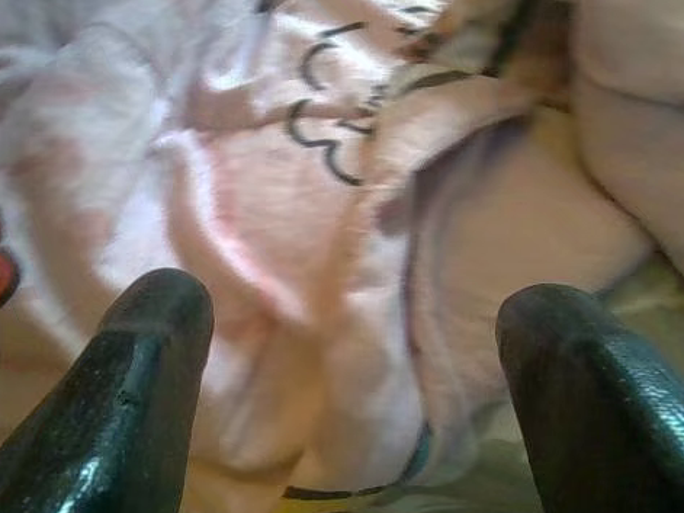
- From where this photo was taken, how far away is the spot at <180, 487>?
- About 8.2 cm.
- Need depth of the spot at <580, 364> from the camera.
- About 7.4 cm.
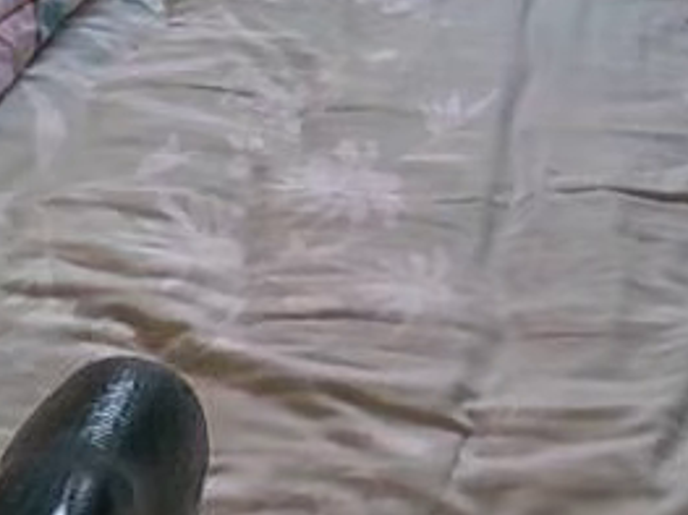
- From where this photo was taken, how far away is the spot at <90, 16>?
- About 81.1 cm.
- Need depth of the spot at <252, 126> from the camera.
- About 69.1 cm.
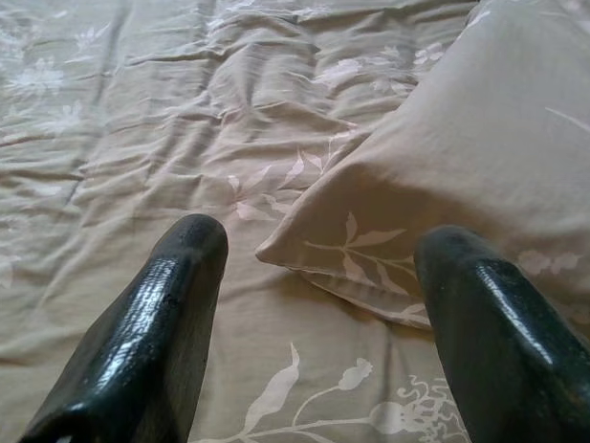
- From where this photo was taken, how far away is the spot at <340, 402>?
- About 28.7 cm.
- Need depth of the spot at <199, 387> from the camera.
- About 8.2 cm.
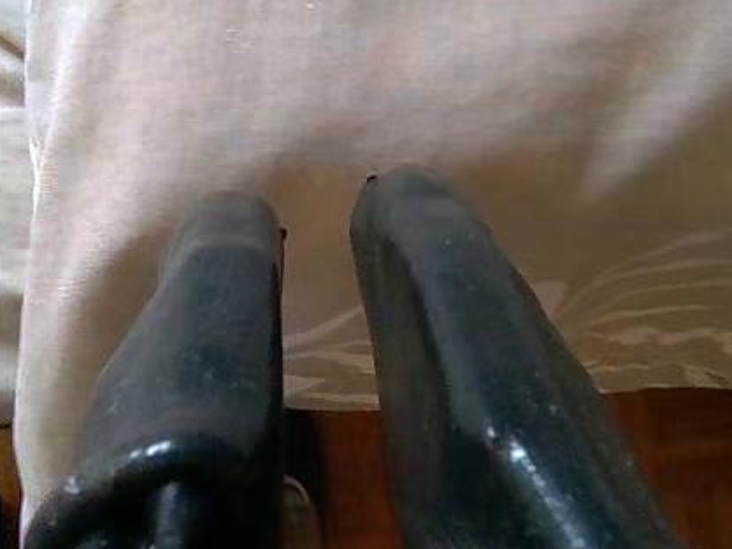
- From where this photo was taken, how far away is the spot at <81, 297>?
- About 14.8 cm.
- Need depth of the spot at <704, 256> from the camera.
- About 16.7 cm.
